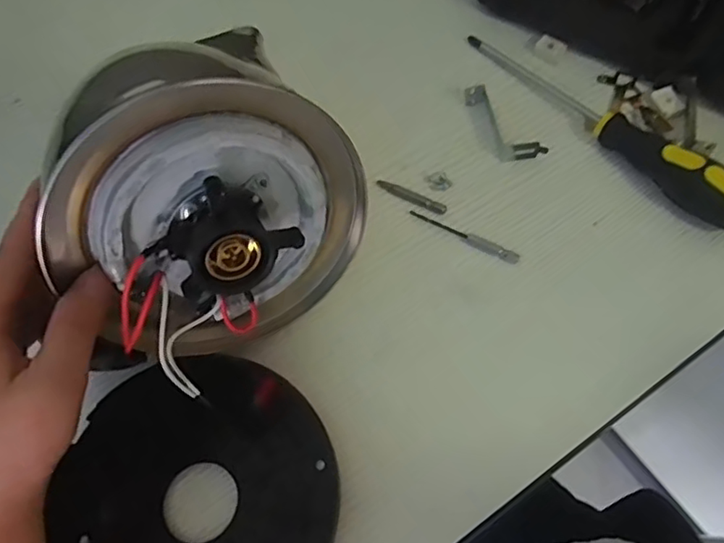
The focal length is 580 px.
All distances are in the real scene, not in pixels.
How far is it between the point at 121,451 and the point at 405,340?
0.16 metres

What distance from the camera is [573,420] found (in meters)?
0.29

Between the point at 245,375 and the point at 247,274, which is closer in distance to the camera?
the point at 247,274

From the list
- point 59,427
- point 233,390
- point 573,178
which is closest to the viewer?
point 59,427

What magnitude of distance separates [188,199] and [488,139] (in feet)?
0.67

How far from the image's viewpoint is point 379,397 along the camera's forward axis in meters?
0.31

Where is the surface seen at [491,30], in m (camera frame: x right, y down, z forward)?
(0.093, -0.173, 0.413)

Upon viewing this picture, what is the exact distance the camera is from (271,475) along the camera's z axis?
11.72 inches

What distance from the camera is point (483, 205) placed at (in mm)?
357

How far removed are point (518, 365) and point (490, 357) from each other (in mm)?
16

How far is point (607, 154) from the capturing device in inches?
14.17

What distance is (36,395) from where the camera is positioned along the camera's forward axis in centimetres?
23.3

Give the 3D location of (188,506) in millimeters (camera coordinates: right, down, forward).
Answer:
(-88, 119, 296)

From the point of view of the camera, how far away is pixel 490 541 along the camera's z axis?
52.5cm

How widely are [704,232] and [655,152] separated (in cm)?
5.6

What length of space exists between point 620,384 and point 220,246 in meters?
0.21

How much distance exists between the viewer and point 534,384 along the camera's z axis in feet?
0.99

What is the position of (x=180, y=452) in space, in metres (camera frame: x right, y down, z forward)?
(-0.094, 0.095, 0.306)

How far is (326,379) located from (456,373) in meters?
0.07

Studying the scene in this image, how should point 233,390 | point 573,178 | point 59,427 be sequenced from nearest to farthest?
1. point 59,427
2. point 233,390
3. point 573,178

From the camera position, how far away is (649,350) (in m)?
0.30

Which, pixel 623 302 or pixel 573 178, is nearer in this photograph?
pixel 623 302
